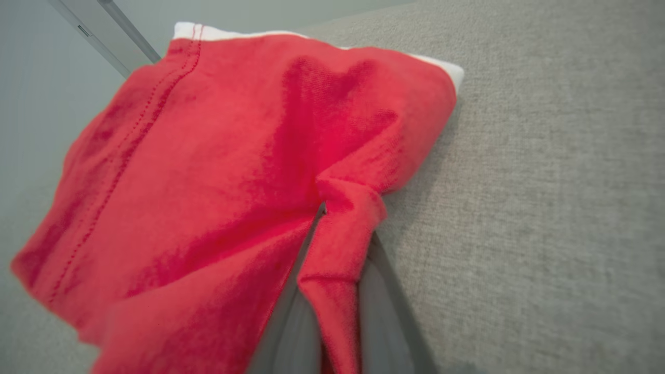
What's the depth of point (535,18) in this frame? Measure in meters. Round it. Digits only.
0.13

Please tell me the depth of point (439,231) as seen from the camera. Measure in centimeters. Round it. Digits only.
9

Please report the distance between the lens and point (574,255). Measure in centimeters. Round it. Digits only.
7

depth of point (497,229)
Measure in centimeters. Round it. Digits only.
8

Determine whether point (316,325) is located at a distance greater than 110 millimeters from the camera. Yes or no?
no

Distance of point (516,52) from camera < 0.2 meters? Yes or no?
yes

